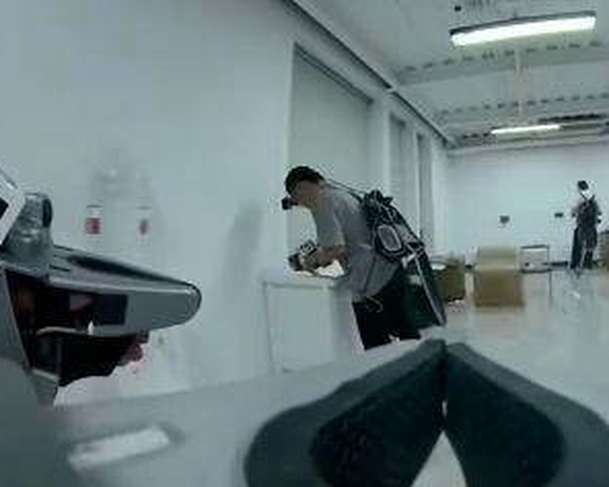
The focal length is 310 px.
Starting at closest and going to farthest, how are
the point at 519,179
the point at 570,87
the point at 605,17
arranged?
the point at 605,17 → the point at 570,87 → the point at 519,179

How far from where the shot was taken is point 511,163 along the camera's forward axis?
12.643 feet

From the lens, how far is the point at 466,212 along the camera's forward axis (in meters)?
4.442

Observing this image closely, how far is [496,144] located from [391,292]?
3.690 m

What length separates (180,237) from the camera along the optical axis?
1.648m

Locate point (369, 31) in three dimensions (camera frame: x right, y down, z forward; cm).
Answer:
(46.6, -197.5, 250.7)

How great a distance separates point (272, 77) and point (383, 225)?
1.300m

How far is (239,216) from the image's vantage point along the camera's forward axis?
75.86 inches

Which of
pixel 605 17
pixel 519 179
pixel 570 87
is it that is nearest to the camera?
pixel 605 17

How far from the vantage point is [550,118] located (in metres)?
3.221

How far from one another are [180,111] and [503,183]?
4.337 meters

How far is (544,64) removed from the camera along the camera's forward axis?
215.2 centimetres

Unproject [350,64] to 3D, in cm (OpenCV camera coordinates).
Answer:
(34.5, -173.3, 276.4)

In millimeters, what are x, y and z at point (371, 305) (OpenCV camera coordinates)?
(332, 329, 1638)

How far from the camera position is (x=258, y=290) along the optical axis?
6.722 feet

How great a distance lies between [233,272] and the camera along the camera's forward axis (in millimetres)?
1904

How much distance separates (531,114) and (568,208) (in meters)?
1.593

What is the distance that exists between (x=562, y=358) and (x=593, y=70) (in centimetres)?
339.9

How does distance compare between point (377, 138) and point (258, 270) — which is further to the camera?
point (377, 138)

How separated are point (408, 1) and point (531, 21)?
103.9cm

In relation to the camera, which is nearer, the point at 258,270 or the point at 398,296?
the point at 398,296

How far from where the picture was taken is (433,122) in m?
4.043

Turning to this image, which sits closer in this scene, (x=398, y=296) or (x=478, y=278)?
(x=398, y=296)
